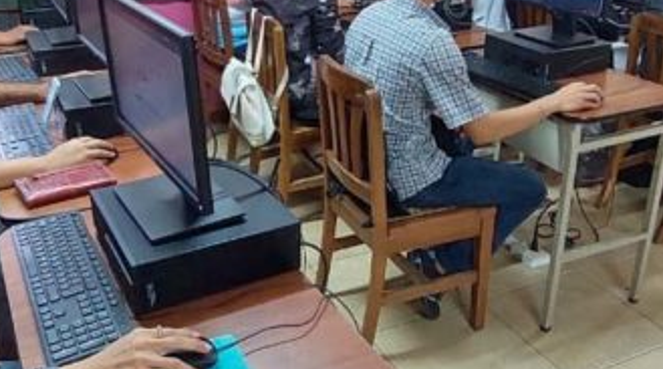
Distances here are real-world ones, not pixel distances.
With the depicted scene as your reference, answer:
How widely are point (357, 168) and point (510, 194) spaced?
48 centimetres

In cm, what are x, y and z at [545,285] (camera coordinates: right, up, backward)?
(75, -36, -251)

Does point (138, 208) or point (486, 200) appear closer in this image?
point (138, 208)

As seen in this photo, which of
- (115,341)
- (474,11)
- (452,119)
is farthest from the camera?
(474,11)

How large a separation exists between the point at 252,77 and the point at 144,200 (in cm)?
83

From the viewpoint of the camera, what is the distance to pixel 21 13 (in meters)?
3.18

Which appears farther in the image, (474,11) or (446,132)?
(474,11)

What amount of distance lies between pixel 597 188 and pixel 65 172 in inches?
99.5

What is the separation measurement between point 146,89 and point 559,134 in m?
1.36

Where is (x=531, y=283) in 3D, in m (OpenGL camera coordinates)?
(0.73, -0.37, -2.61)

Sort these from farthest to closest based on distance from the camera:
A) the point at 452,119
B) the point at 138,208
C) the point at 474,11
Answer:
the point at 474,11 → the point at 452,119 → the point at 138,208

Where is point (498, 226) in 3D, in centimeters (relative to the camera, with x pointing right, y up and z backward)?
(51, -13, -220)

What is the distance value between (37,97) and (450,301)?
1.54m

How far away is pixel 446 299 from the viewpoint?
2494 millimetres

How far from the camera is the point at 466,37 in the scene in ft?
9.81

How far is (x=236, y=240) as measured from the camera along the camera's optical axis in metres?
1.13

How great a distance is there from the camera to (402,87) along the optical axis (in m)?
1.92

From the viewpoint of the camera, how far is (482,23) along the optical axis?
378cm

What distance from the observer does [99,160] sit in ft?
5.28

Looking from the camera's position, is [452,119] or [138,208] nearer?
[138,208]

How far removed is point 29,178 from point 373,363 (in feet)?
3.10

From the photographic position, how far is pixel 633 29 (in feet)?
8.71

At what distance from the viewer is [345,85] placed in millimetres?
1838
